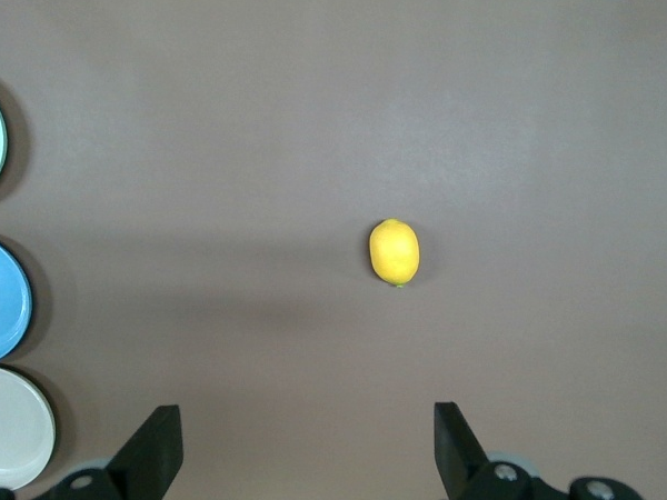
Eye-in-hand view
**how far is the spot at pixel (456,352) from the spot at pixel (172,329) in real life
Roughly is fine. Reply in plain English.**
The segment joining the spot at pixel (172,329) and the spot at pixel (456,352) has a length of 0.41 m.

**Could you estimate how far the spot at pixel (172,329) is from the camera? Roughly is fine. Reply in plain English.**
Measured from the camera, the spot at pixel (172,329) is 0.62 m away.

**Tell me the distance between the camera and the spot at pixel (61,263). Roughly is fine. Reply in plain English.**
The camera's distance to the spot at pixel (61,263) comes out to 0.62 m.

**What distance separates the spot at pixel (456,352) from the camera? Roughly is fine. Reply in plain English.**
The camera is separated from the spot at pixel (456,352) by 0.60 m.

